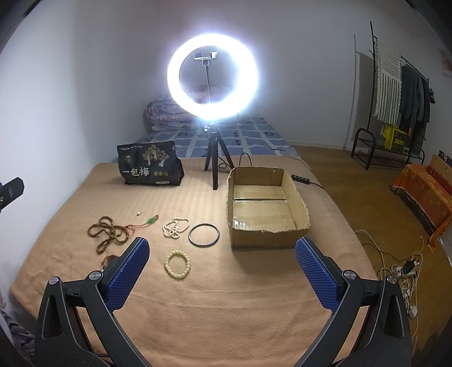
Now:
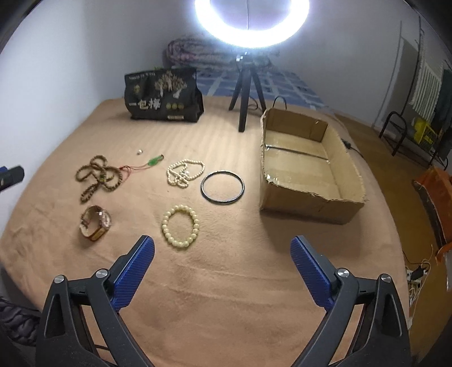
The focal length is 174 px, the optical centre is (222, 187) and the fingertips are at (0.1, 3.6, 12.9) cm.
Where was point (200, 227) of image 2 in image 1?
[191, 264]
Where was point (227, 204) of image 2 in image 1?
[208, 247]
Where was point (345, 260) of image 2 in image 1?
[296, 273]
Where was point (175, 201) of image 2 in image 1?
[172, 249]
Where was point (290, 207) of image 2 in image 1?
[251, 242]
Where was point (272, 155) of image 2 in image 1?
[239, 205]
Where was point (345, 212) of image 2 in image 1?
[292, 238]
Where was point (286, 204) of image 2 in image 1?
[247, 241]
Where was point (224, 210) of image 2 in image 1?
[206, 251]
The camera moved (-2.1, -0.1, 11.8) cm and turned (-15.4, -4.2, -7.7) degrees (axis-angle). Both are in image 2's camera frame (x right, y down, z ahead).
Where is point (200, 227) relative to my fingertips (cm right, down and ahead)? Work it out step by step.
Same point in image 1: (191, 264)
Lens distortion: too large to triangulate
Depth by eye: about 23.7 cm
Right of the camera: about -3.0 cm
Down from the camera: about 5.6 cm
Offset = (right, down, depth) - fingertips = (-3.0, 5.6, 23.7) - (0.1, 3.6, 12.9) = (-3.1, 2.0, 10.8) cm
Between the fingers? no
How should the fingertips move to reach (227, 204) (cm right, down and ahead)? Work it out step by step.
Same point in image 1: (208, 247)
Lens distortion: too large to triangulate
Depth by eye: about 26.3 cm
Right of the camera = (x - centre x) * depth / focal length = (227 - 222) * 26.3 / 174 = 0.8 cm
Down from the camera = (y - centre y) * depth / focal length = (204 - 187) * 26.3 / 174 = 2.6 cm
Offset = (right, down, depth) - fingertips = (0.8, 2.6, 26.3) - (0.1, 3.6, 12.9) = (0.7, -1.0, 13.4) cm
Between the fingers? no
